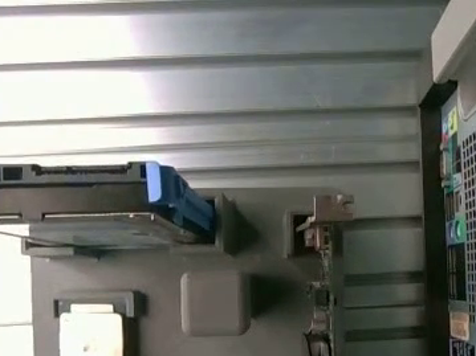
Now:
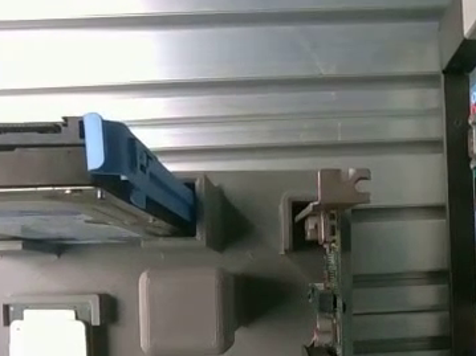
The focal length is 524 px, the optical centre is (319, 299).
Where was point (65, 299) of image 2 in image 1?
[105, 295]
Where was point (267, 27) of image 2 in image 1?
[272, 66]
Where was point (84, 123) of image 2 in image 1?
[145, 167]
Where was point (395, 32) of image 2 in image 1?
[380, 70]
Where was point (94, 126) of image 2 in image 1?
[154, 170]
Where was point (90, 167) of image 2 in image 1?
[151, 200]
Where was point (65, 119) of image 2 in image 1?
[130, 164]
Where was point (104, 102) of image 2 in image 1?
[135, 130]
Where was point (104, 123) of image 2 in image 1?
[160, 168]
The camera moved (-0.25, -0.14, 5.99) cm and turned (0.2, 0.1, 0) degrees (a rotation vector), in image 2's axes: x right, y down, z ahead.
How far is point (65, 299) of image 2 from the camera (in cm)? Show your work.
Match in image 1: (105, 295)
Lens distortion: small
Without the rotation = (105, 295) rotated by (-0.2, -0.1, 0) degrees = (104, 297)
Parallax in x = 104 - 65 = 39 px
Pixels from centre = 104 - 319 = -215 px
Depth = (focal length × move right - pixels from centre × move ahead) / parallax = (524 × (-0.25) - (-215) × 5.99) / 39 = (-131 - (-1287.85)) / 39 = 1156.85 / 39 = 29.7 cm
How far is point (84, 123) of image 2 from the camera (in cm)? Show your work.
Match in image 1: (145, 167)
Lens distortion: small
Without the rotation = (145, 167) rotated by (-0.2, -0.1, 0) degrees = (144, 169)
Parallax in x = 144 - 84 = 60 px
Pixels from centre = 144 - 319 = -175 px
Depth = (focal length × move right - pixels from centre × move ahead) / parallax = (524 × (-0.25) - (-175) × 5.99) / 60 = (-131 - (-1048.25)) / 60 = 917.25 / 60 = 15.3 cm
